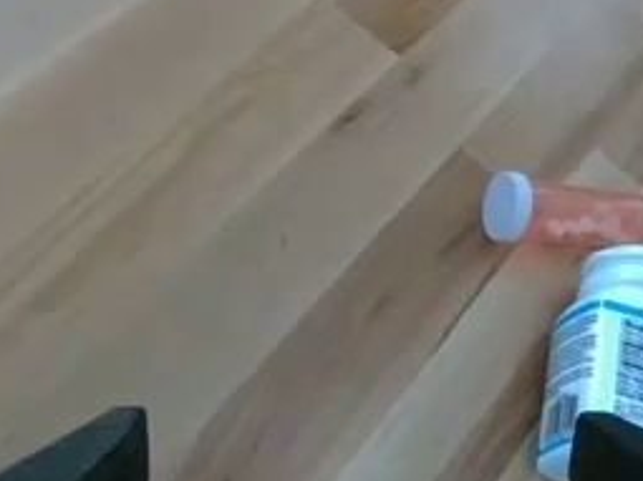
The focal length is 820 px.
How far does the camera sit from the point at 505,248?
322 millimetres

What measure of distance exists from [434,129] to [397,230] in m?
0.054

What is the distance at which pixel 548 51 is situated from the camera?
382mm

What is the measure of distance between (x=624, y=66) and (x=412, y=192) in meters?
0.140

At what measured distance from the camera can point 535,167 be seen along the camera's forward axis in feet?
1.136

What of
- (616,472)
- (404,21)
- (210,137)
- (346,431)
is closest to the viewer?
(616,472)

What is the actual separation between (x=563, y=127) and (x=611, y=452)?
286 mm

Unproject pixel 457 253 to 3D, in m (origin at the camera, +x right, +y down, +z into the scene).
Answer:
(0.052, 0.005, 0.314)

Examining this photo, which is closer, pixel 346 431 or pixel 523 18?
pixel 346 431

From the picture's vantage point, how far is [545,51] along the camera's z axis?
1.252 ft

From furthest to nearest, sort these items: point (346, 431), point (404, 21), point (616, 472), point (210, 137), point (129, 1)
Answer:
1. point (404, 21)
2. point (129, 1)
3. point (210, 137)
4. point (346, 431)
5. point (616, 472)

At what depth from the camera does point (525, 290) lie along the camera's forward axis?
1.034 ft

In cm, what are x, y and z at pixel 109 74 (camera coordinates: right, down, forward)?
(-8.0, -6.2, 31.3)

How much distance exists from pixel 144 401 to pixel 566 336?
14.6cm

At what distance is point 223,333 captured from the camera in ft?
0.896

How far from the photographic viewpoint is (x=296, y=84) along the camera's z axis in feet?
1.094

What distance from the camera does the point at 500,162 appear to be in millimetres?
342

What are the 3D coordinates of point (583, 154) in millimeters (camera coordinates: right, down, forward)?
(112, -36, 357)

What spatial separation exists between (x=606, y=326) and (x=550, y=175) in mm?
92

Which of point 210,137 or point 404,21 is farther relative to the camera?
point 404,21

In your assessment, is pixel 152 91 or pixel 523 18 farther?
pixel 523 18

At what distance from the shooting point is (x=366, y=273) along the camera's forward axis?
0.300 metres

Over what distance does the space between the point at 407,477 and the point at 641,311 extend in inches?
3.83
